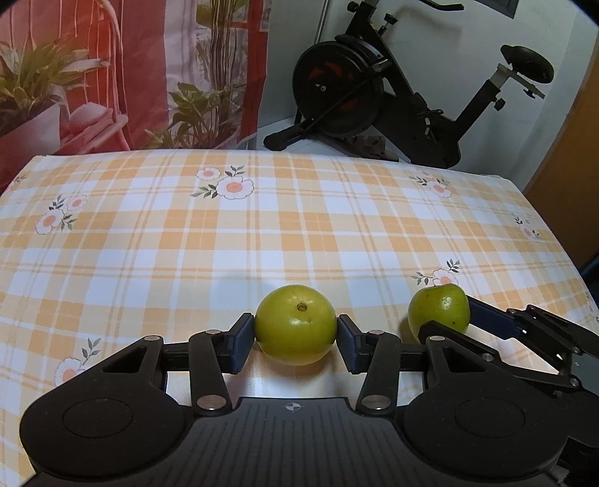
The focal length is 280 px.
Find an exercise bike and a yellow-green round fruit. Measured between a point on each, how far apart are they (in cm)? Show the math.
Exercise bike: at (375, 90), depth ≈ 97.2 cm
Yellow-green round fruit: at (296, 322), depth ≈ 13.9 cm
Gap across the image ≈ 77.8 cm
Depth gap = 97.2 − 13.9 = 83.3 cm
Straight-line distance = √(gap across the image² + depth gap²) = √(77.8² + 83.3²) = 114.0 cm
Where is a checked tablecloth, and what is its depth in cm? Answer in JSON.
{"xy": [262, 232], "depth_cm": 24.2}
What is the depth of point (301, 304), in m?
0.145
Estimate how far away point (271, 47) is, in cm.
104.9
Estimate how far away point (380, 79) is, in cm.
94.1
